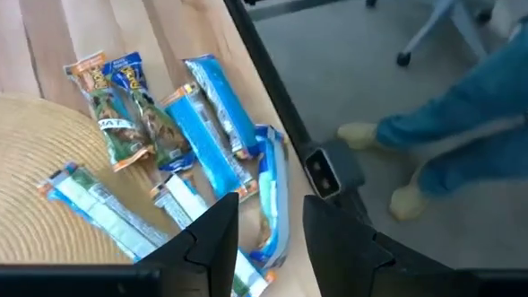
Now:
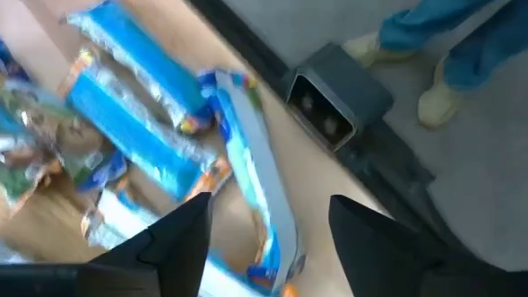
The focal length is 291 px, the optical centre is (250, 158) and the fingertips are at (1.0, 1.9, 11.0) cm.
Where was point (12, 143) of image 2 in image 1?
[129, 125]
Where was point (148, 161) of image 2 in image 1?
[209, 166]
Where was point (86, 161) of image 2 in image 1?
[170, 152]
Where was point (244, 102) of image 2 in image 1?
[279, 152]
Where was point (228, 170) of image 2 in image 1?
[255, 189]
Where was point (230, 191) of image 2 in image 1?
[253, 202]
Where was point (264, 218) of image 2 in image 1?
[271, 224]
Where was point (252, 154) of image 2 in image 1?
[276, 185]
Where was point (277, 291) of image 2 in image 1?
[264, 270]
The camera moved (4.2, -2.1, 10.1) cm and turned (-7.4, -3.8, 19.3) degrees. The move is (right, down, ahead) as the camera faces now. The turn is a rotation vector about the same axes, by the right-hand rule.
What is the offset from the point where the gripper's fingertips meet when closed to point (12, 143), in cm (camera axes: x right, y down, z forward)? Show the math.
In image 1: (129, 125)
Lens distortion: small
With the camera's turn undone = (129, 125) rotated by (7.4, 3.8, -19.3) degrees = (139, 127)
Disparity in x = 139 - 12 = 127 px
Pixels from centre = 139 - 250 = -111 px
Depth = (focal length * move right - pixels from centre * move ahead) / disparity = (291 * 4.2 - (-111) * 10.1) / 127 = (1222.2 - (-1121.1)) / 127 = 2343.3 / 127 = 18.5 cm
Right of the camera: about -15.3 cm
Down from the camera: about -1.0 cm
From the fingertips = (right, down, depth) - fingertips = (-15.3, -1.0, 18.5) - (1.0, 1.9, 11.0) = (-16.3, -2.9, 7.5) cm
Between the fingers? no
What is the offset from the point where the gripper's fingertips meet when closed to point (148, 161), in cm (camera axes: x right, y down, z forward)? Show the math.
In image 1: (209, 166)
Lens distortion: small
With the camera's turn undone = (209, 166) rotated by (7.4, 3.8, -19.3) degrees = (227, 139)
Disparity in x = 227 - 148 = 79 px
Pixels from centre = 227 - 250 = -23 px
Depth = (focal length * move right - pixels from centre * move ahead) / disparity = (291 * 4.2 - (-23) * 10.1) / 79 = (1222.2 - (-232.3)) / 79 = 1454.5 / 79 = 18.4 cm
Right of the camera = (x - centre x) * depth / focal length = (148 - 250) * 18.4 / 291 = -6.4 cm
Down from the camera = (y - centre y) * depth / focal length = (161 - 158) * 18.4 / 291 = 0.2 cm
From the fingertips = (right, down, depth) - fingertips = (-6.4, 0.2, 18.4) - (1.0, 1.9, 11.0) = (-7.4, -1.7, 7.4) cm
Between the fingers? no
